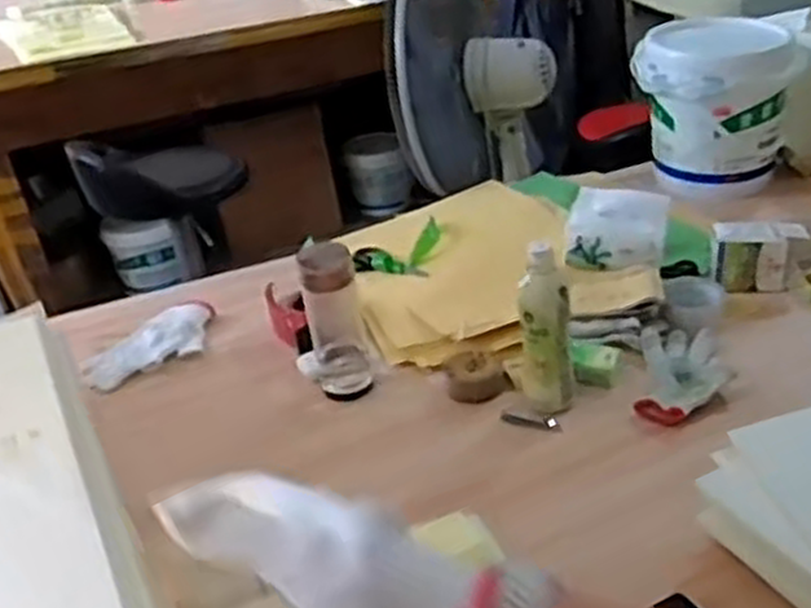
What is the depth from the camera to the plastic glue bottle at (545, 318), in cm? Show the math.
Edge pixels: (539, 241), (551, 415)
Real size parallel to the image plane ≈ 20.8 cm
Size in pixels = √((551 - 539)² + (415 - 241)²) = 174 px
Focal length ≈ 960 px
Distance from the camera = focal length · real size / size in pixels = 960 · 20.8 / 174 = 114.8 cm
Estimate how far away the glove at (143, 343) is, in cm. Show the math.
Edge pixels: (83, 373), (214, 316)
Real size parallel to the image plane ≈ 19.8 cm
Size in pixels = √((214 - 83)² + (373 - 316)²) = 143 px
Distance from the camera = focal length · real size / size in pixels = 960 · 19.8 / 143 = 132.9 cm
